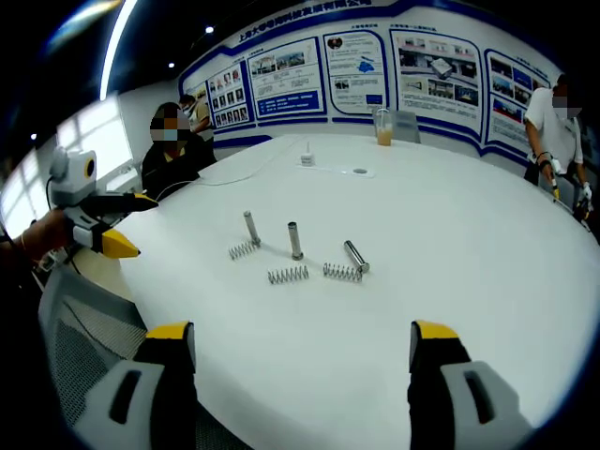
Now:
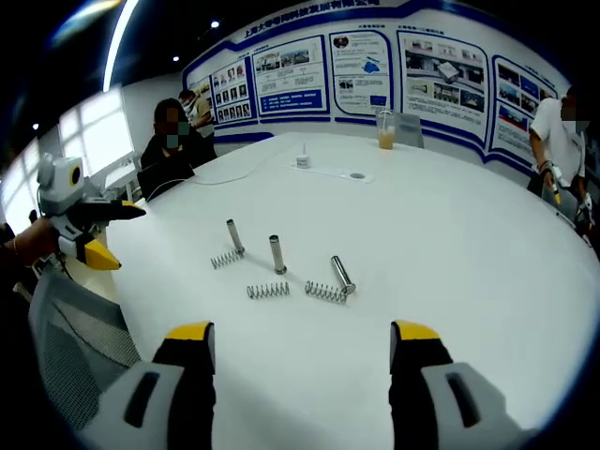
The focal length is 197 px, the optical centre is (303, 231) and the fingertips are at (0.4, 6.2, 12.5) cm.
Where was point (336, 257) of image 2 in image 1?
[349, 241]
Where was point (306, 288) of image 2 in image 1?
[324, 270]
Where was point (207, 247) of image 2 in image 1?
[223, 240]
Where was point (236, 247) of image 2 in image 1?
[253, 238]
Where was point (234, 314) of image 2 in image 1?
[254, 300]
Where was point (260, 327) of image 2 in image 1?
[282, 309]
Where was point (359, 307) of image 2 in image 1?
[374, 286]
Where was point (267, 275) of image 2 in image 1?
[285, 261]
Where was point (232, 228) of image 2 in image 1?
[249, 220]
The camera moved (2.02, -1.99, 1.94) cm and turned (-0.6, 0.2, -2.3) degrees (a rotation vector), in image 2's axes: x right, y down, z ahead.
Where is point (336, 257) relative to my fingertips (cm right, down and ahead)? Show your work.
Match in image 1: (349, 241)
Lens distortion: small
Without the rotation = (349, 241) rotated by (0.6, -0.2, 2.3) degrees = (348, 241)
Parallax in y = 241 - 257 = -16 px
Pixels from centre = 241 - 231 = 10 px
Depth = (focal length * move down - pixels from centre * move ahead) / parallax = (197 * (-1.99) - 10 * 1.94) / (-16) = (-392.03 - 19.4) / (-16) = -411.43 / (-16) = 25.7 cm
Right of the camera = (x - centre x) * depth / focal length = (336 - 303) * 25.7 / 197 = 4.3 cm
Down from the camera = (y - centre y) * depth / focal length = (257 - 231) * 25.7 / 197 = 3.4 cm
Offset = (right, down, depth) - fingertips = (4.3, 3.4, 25.7) - (0.4, 6.2, 12.5) = (3.9, -2.8, 13.2) cm
If I closed now, would that point be between the fingertips? no
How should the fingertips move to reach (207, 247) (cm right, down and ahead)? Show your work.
Match in image 1: (223, 240)
Lens distortion: too large to triangulate
Depth ≈ 32.0 cm
Right of the camera ≈ -17.0 cm
Down from the camera ≈ 2.7 cm
Offset = (right, down, depth) - fingertips = (-17.0, 2.7, 32.0) - (0.4, 6.2, 12.5) = (-17.4, -3.5, 19.5) cm
If I closed now, would that point be between the fingertips? no
